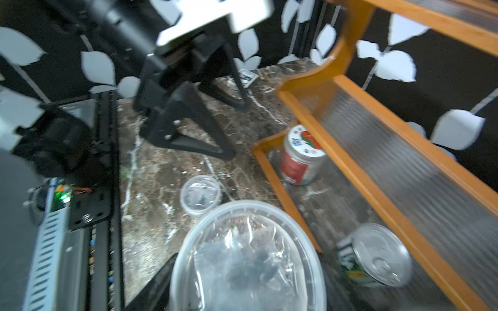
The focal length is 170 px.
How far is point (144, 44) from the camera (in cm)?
14.9
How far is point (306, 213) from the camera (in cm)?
34.9
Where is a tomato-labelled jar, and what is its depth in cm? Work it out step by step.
Pixel: (303, 157)
Endpoints: (284, 145), (318, 171)
Size in pixels = sqrt((318 - 284)**2 + (171 - 145)**2) = 43 px
True size ~ 7.8 cm
Distance from the camera = focal length * true size / size in pixels = 170 * 7.8 / 43 = 30.8 cm
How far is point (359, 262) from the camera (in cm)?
23.7
